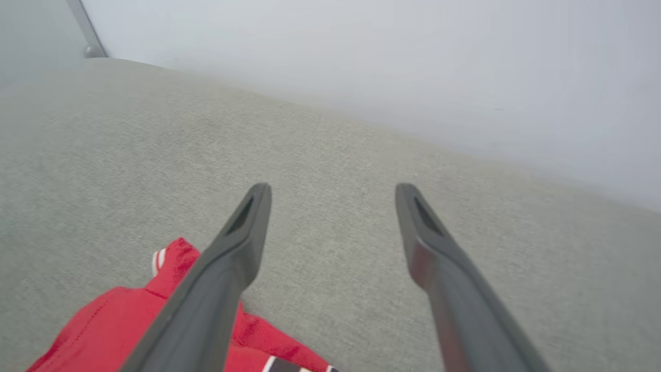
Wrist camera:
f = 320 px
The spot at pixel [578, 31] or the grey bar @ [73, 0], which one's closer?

spot at pixel [578, 31]

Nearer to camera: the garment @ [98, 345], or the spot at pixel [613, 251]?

garment @ [98, 345]

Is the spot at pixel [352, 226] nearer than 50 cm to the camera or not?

Yes

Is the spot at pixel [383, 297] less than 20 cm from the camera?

No

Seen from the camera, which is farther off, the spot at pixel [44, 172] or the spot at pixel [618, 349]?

spot at pixel [44, 172]

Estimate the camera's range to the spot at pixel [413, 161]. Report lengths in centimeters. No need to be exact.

38

